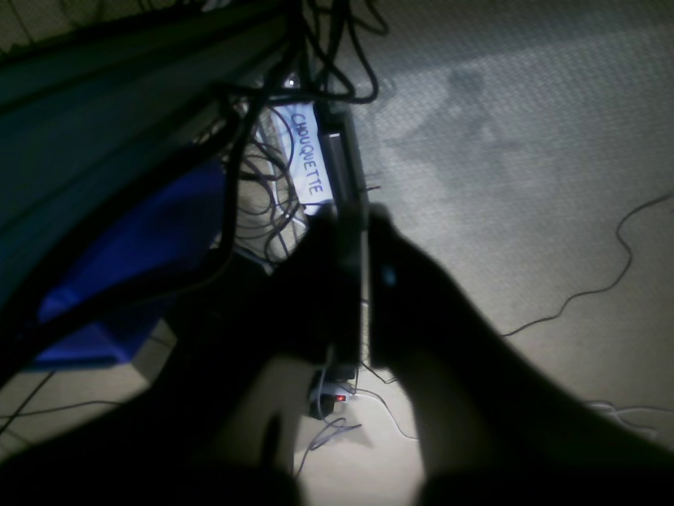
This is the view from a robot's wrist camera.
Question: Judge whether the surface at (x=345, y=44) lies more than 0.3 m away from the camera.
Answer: yes

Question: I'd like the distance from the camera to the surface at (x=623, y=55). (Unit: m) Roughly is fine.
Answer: 0.52

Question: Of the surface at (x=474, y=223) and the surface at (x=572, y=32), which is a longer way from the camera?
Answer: surface at (x=474, y=223)

